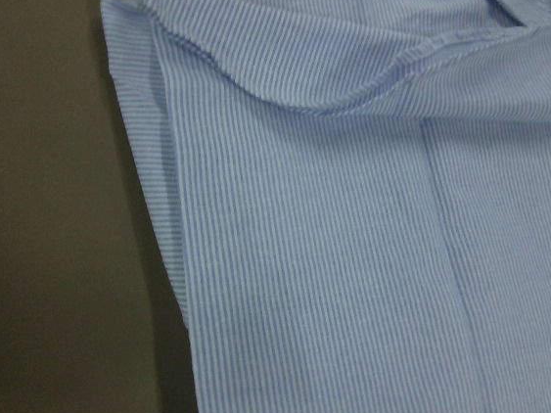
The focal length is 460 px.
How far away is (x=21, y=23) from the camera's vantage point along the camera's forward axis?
0.207 m

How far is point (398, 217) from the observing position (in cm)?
22.4

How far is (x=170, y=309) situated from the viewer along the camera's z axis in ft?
0.670

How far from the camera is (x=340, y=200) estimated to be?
8.45 inches

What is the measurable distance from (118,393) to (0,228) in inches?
3.40

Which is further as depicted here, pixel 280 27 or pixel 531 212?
pixel 531 212

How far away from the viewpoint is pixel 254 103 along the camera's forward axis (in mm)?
216

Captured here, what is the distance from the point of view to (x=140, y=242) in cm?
20.5

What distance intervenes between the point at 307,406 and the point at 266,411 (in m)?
0.018

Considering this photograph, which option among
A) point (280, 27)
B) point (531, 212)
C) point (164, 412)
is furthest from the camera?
point (531, 212)

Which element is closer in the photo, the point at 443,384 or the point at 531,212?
the point at 443,384

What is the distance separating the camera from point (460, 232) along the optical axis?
0.763 ft

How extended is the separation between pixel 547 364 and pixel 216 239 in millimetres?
177

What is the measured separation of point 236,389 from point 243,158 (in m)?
0.098

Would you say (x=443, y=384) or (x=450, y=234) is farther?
(x=450, y=234)

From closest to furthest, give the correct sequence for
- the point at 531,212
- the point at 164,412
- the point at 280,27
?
the point at 164,412
the point at 280,27
the point at 531,212

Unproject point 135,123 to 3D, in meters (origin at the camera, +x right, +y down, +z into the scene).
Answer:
(-0.063, -0.037, 0.205)

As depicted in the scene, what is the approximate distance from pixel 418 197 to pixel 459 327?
0.065 m

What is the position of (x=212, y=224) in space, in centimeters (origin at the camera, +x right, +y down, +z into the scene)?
(-2.7, 0.8, 19.7)

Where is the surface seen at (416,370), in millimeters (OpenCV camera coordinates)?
(64, 74, 206)

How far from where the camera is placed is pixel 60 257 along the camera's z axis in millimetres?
197

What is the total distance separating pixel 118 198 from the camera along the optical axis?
0.205m

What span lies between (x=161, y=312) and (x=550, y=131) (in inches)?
9.29
